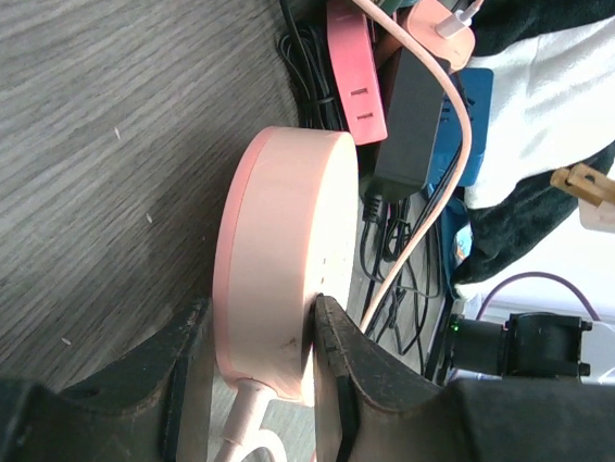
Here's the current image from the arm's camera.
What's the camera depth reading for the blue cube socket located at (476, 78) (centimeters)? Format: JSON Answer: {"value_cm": 29.0}
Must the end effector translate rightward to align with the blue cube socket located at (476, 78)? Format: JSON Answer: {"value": true}
